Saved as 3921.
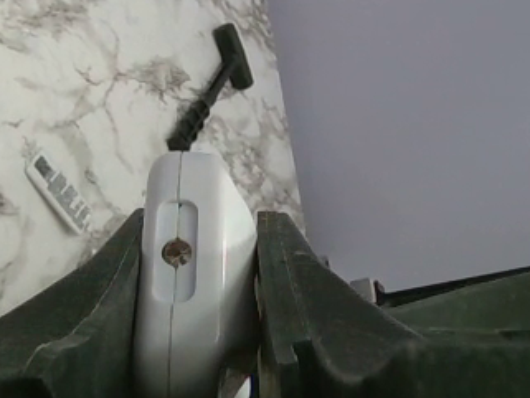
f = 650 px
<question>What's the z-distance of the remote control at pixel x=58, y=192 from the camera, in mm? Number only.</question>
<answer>396</answer>
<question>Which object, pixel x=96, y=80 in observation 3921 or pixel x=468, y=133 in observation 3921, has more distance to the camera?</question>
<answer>pixel x=468, y=133 in observation 3921</answer>
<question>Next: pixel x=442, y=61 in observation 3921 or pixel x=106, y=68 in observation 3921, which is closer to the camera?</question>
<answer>pixel x=106, y=68 in observation 3921</answer>
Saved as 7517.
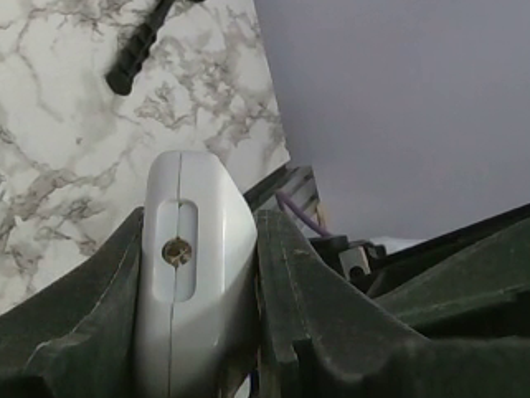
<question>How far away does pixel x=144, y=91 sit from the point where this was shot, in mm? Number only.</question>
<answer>530</answer>
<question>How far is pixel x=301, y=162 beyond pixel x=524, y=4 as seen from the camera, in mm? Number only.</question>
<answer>143</answer>
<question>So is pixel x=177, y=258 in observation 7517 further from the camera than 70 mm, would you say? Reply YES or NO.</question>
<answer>YES.</answer>
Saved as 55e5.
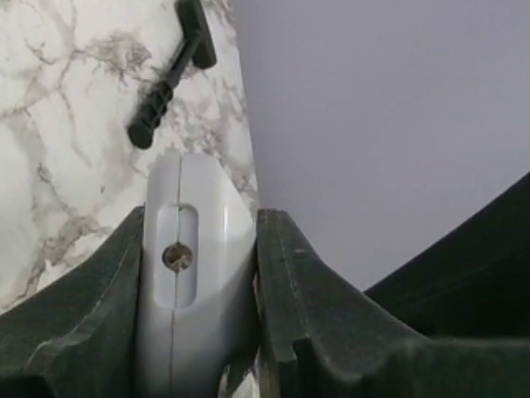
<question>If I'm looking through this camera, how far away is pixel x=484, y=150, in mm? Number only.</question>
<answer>796</answer>
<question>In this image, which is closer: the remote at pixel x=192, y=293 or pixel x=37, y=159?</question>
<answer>remote at pixel x=192, y=293</answer>
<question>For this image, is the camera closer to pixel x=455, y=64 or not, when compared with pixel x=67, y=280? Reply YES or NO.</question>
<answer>NO.</answer>
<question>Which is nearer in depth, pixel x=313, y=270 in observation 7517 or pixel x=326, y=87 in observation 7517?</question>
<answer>pixel x=313, y=270 in observation 7517</answer>
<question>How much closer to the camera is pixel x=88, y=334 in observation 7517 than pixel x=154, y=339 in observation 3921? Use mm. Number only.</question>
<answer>26</answer>
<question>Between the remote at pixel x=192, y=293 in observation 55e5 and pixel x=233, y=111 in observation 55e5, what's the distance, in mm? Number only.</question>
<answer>666</answer>
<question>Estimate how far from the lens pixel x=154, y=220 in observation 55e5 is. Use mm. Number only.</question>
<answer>114</answer>
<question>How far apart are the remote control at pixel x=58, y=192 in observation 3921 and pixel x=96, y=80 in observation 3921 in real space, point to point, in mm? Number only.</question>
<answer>99</answer>
